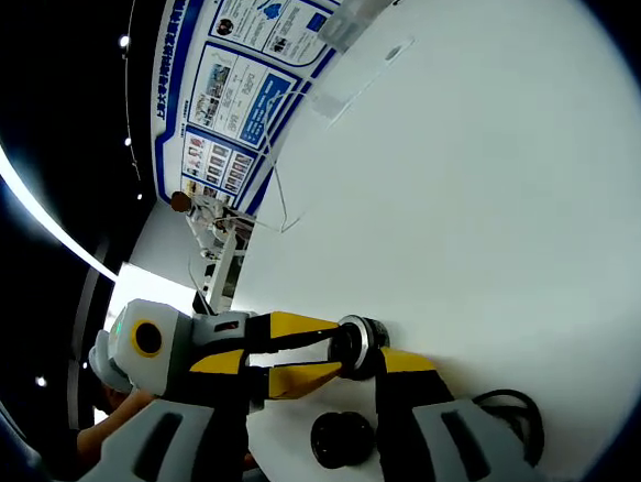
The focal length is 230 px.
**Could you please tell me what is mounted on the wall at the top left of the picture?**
Blue and white display panels

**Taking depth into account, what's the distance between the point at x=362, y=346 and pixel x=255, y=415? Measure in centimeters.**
24

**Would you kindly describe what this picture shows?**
Robot grippers with yellow-tipped fingers hold a round black and silver object over a white table, with another round black object nearby and blue and white display panels in the background.

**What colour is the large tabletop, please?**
White

